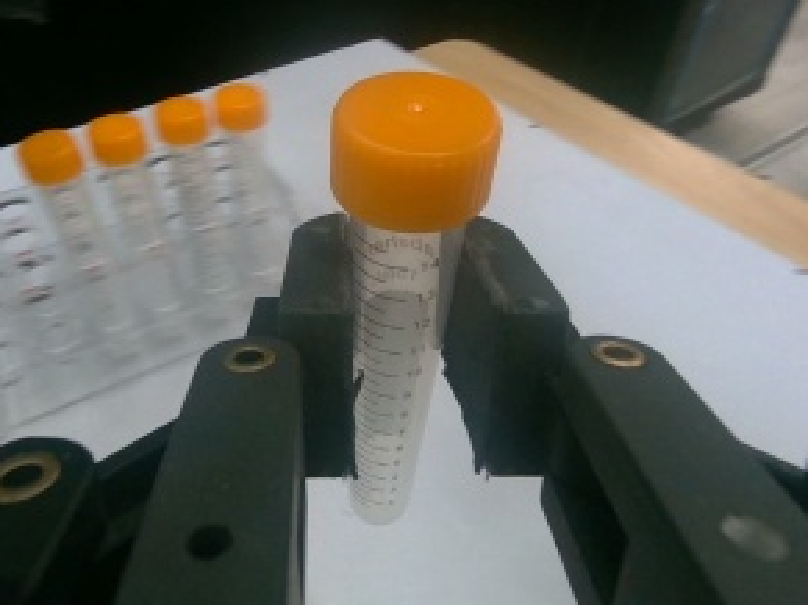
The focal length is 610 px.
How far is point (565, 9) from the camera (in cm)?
130.0
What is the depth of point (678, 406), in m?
0.063
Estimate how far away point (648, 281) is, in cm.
32.8
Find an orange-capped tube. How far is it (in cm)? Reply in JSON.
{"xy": [415, 120], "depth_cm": 6.8}
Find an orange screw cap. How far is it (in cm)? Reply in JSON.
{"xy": [115, 129], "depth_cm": 21.6}
